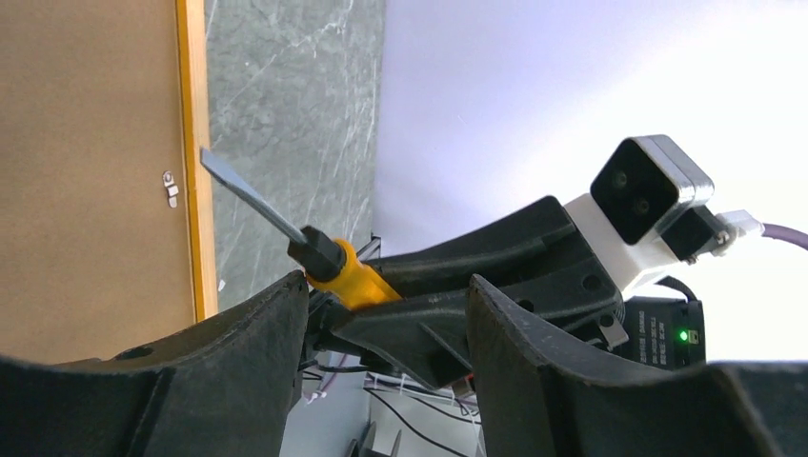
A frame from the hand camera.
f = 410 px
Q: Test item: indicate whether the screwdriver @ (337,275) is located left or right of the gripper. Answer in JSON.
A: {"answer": "left"}
